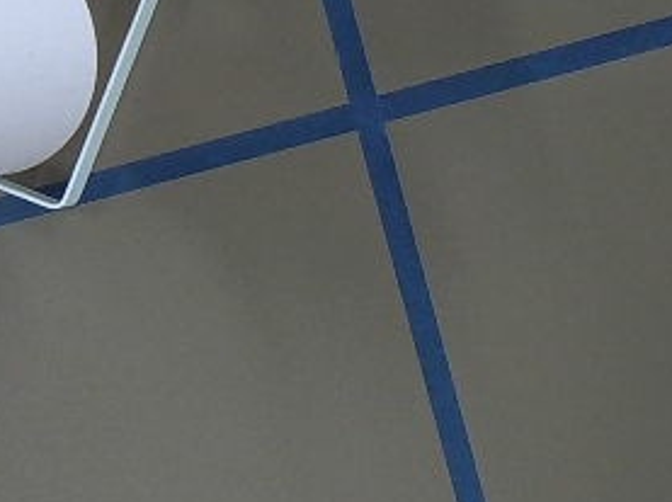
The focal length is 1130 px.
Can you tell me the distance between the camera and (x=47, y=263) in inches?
16.46

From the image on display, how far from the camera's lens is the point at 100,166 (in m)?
0.413

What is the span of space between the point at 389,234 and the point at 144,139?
94 mm

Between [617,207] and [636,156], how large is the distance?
19 mm

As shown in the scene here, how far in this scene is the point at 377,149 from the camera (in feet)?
1.318

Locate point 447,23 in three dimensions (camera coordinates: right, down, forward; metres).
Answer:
(0.039, -0.081, 0.394)

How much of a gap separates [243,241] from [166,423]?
7.3 centimetres

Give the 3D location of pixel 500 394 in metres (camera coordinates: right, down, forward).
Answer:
(0.059, 0.052, 0.405)

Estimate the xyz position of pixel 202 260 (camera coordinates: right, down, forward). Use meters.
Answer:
(-0.048, 0.003, 0.412)

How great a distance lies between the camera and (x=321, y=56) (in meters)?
0.401

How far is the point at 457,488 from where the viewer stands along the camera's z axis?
1.345 ft

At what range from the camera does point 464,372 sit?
406mm

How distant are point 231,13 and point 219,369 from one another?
0.128 m

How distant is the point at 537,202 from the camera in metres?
0.397

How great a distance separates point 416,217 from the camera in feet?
1.320

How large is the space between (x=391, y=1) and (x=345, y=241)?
0.285 ft

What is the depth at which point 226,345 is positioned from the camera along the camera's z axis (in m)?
0.414

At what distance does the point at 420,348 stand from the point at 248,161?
0.300 feet
